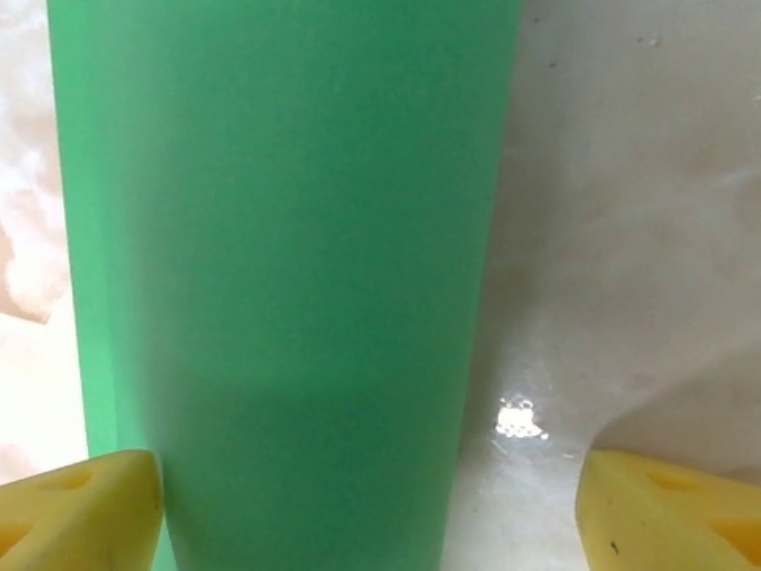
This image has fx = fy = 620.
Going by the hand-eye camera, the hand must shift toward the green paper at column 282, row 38 up.
